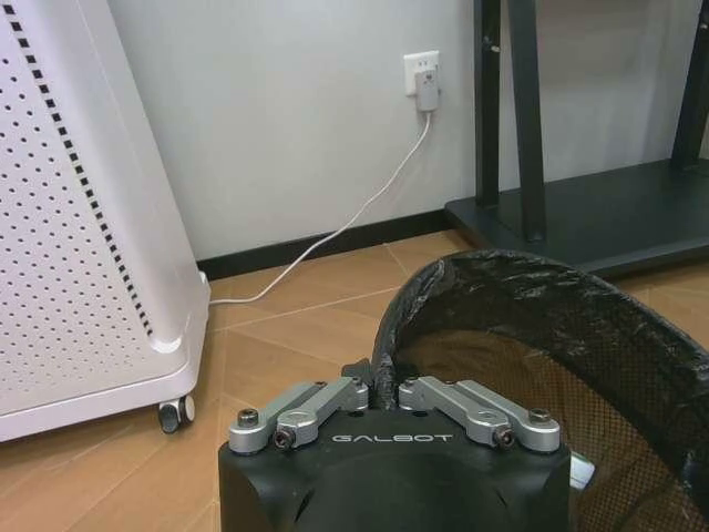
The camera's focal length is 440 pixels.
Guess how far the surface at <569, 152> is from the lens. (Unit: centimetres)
Somewhere near 115.2 centimetres.
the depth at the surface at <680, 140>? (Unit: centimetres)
Depth: 106.0 centimetres.
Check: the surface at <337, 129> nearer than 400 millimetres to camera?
No
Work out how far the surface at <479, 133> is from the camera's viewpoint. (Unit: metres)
The camera is 0.960 metres from the surface at <479, 133>.
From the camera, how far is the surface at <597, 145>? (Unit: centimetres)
Roughly 115.9 centimetres.
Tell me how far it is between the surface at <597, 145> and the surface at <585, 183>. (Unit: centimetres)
Close to 15.6 centimetres.
